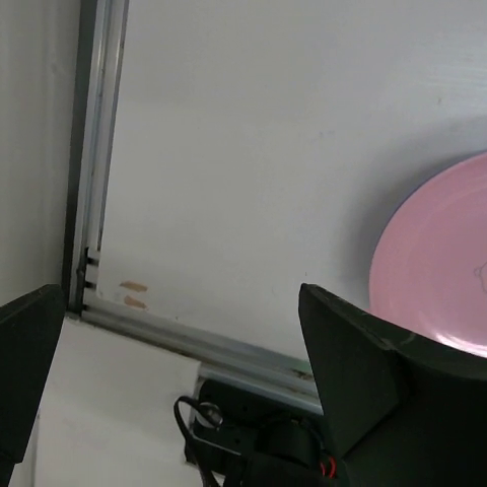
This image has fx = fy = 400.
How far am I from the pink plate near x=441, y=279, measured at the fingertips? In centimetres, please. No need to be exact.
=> It's 28 centimetres.
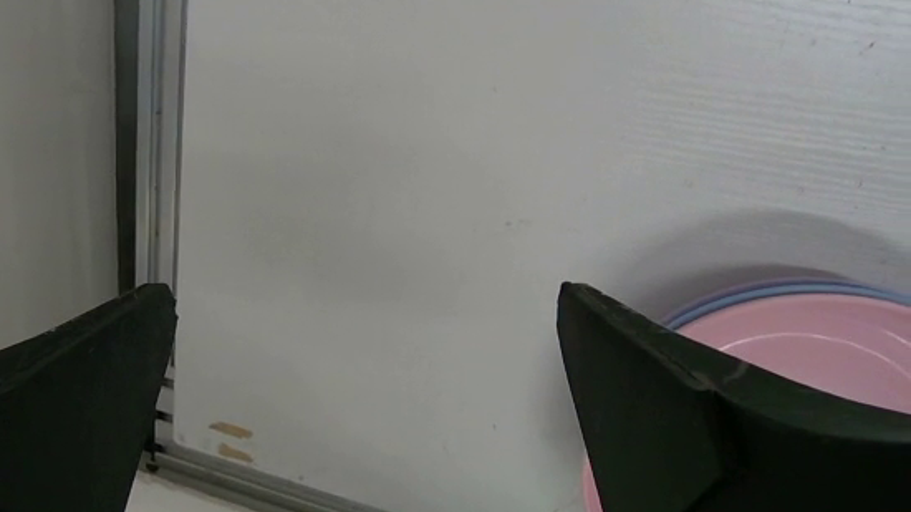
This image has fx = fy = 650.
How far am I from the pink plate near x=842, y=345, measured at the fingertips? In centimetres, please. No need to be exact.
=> It's 29 centimetres.
